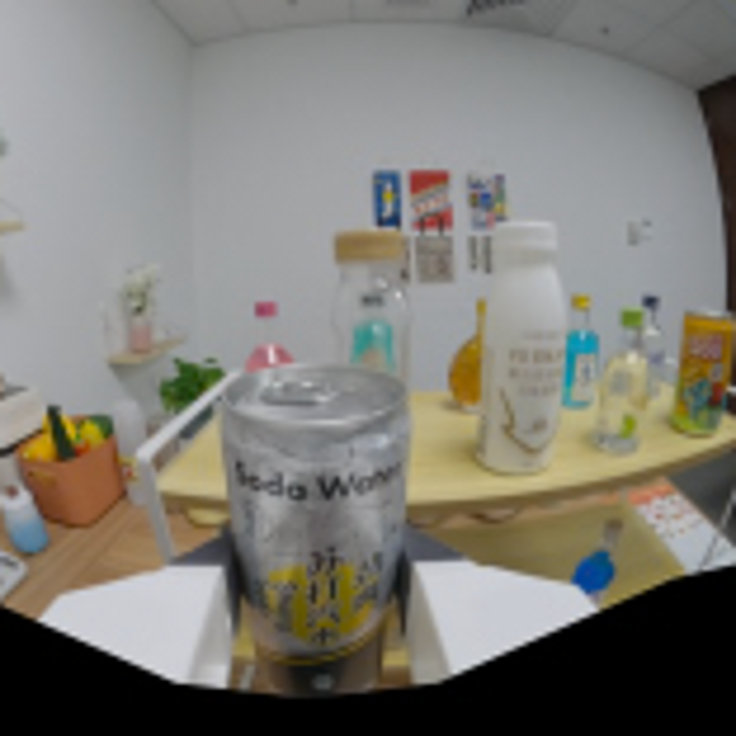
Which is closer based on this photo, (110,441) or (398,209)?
(110,441)

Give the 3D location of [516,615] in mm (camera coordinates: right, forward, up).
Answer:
(34, 73, -54)

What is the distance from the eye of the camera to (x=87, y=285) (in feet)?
3.582

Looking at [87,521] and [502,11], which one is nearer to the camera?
[87,521]

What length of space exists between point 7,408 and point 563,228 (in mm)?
2364

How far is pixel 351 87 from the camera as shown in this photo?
1744mm

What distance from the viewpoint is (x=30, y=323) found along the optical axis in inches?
32.79

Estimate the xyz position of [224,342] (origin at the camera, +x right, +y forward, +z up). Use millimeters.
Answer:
(-752, 2075, 129)

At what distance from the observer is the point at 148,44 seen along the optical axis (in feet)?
3.915

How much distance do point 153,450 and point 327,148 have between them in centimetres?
197.0

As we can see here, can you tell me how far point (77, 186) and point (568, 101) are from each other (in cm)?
241.3

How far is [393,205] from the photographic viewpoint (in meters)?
1.900

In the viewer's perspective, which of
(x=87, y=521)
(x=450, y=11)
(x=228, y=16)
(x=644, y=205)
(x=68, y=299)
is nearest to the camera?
(x=87, y=521)

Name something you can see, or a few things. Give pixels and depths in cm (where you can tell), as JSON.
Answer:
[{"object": "worktop", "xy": [464, 483], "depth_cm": 23.3}, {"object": "yellow can", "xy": [705, 375]}, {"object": "silver soda can", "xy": [313, 526], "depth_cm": 9.1}, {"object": "tall white bottle", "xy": [521, 346], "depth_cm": 21.6}, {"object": "tan lid", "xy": [370, 247], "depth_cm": 20.5}]

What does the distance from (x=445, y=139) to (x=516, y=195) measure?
46.0 centimetres

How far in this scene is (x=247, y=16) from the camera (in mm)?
1456

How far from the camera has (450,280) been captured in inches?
78.59

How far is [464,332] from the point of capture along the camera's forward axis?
2.062 metres
